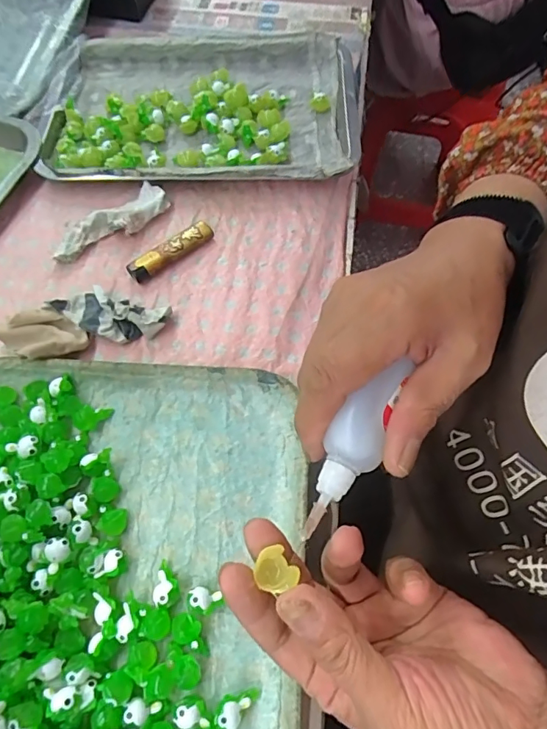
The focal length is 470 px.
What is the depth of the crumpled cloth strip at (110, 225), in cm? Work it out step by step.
Edges: (52, 257), (165, 193)
Actual span ≈ 11.5 cm
Apparent span = √((165 − 52)² + (257 − 193)²) = 130 px
Depth = focal length × actual span / apparent span = 470 × 11.5 / 130 = 41.6 cm
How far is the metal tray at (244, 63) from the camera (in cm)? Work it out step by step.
Edges: (50, 116), (359, 116)
Actual span ≈ 31.3 cm
Apparent span = 359 − 50 = 309 px
Depth = focal length × actual span / apparent span = 470 × 31.3 / 309 = 47.6 cm
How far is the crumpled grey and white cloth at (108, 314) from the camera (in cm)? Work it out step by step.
Edges: (46, 302), (158, 333)
Actual span ≈ 9.3 cm
Apparent span = √((158 − 46)² + (333 − 302)²) = 116 px
Depth = focal length × actual span / apparent span = 470 × 9.3 / 116 = 37.7 cm
